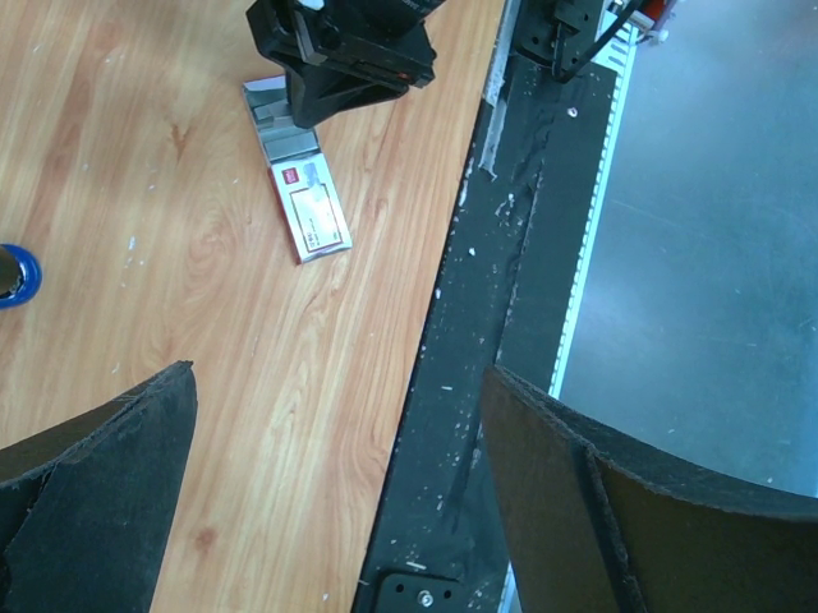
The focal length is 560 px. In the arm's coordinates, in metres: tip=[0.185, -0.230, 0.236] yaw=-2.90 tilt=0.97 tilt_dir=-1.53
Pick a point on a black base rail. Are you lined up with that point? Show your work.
Black base rail: pixel (481, 319)
Where the gripper would land if lowered straight down: (241, 352)
Gap right in the image ≈ 0.183 m
Gap up in the image ≈ 0.025 m
Image right, in the arm's axes = (cos(yaw), sin(yaw)) = (cos(-2.90), sin(-2.90)) = (-0.971, -0.239)
Image up, in the arm's axes = (-sin(yaw), cos(yaw)) = (0.239, -0.971)
Move = gap right × image right + gap up × image up = 0.183 × (-0.971, -0.239) + 0.025 × (0.239, -0.971) = (-0.172, -0.068) m
Goal = tip + move = (0.185, -0.230) + (-0.172, -0.068) = (0.013, -0.298) m
Length of the move = √((-0.172)² + (-0.068)²) = 0.185 m
Lined up (within 0.02 m)? 0.185 ≥ 0.02, so no
